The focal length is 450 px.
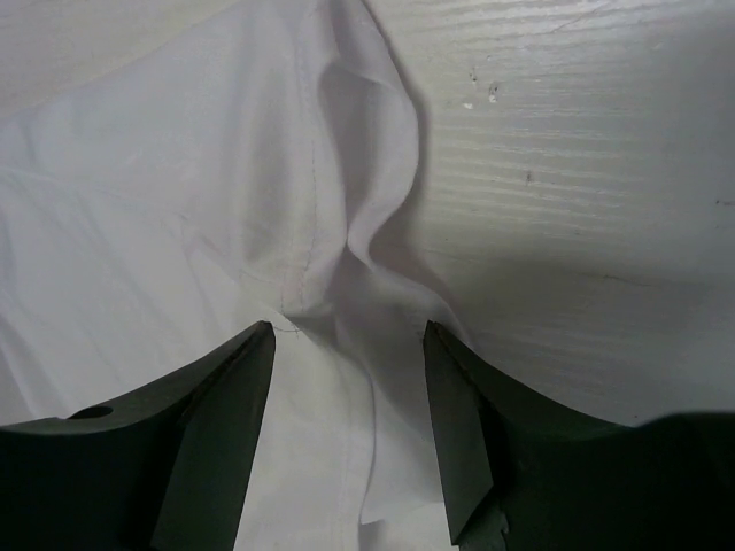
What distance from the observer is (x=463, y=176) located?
12.1 cm

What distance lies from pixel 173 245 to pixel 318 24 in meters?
0.128

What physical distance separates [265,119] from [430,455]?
0.136 m

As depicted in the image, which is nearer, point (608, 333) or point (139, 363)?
point (608, 333)

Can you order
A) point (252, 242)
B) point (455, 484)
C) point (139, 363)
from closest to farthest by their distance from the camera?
point (455, 484)
point (252, 242)
point (139, 363)

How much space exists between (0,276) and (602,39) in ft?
1.462

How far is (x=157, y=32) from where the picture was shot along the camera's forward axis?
15.9 cm

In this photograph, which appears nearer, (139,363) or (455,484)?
(455,484)

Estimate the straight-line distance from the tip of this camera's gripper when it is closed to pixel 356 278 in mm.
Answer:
19

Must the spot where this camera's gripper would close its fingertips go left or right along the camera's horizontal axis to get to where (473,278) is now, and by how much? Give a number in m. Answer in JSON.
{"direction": "right", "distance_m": 0.037}

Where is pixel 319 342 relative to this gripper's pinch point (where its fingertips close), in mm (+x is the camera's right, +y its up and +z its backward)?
(-13, -7, -28)

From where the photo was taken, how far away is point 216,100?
15.7 cm

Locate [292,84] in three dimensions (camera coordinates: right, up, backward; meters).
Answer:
(-0.023, 0.061, -0.138)

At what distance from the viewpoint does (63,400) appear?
0.407 meters

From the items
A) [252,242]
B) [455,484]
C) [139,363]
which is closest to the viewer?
[455,484]

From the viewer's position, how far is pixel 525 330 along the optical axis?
0.427 feet

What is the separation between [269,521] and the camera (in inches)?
10.57

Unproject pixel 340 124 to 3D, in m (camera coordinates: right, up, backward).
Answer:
(-0.008, 0.047, -0.132)

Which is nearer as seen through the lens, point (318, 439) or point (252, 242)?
point (252, 242)

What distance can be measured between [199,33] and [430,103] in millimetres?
87

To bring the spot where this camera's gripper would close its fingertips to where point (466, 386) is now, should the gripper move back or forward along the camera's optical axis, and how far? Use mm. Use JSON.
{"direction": "back", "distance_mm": 58}

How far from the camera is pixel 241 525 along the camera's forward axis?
289mm

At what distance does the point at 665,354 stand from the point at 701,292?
1.8cm

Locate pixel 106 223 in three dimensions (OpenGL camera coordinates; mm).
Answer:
(-138, 31, -235)

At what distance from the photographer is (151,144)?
0.615 ft

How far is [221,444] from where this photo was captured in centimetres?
9.6

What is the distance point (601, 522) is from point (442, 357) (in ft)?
0.236
